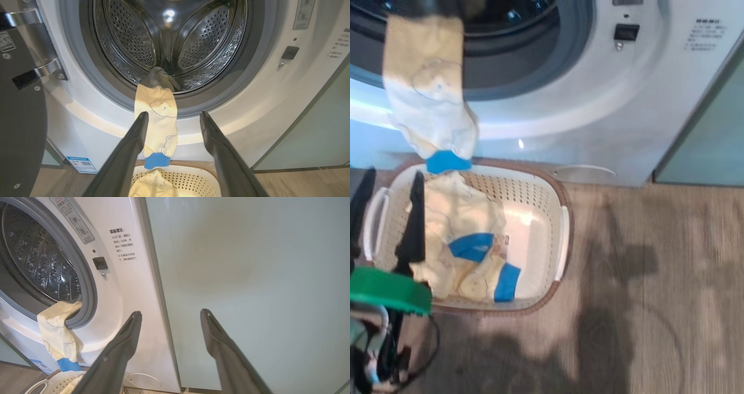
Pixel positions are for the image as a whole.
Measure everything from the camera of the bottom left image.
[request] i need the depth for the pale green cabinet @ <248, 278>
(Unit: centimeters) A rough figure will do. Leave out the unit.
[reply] 22
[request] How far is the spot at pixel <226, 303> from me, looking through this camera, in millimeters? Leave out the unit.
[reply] 247
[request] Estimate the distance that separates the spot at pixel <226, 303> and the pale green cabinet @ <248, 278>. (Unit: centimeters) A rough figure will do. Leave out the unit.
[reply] 5
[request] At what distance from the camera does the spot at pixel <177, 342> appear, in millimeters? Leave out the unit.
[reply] 323
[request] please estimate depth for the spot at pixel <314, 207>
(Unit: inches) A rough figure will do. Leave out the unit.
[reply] 6
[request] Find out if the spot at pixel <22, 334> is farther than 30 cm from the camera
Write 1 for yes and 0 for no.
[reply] 1
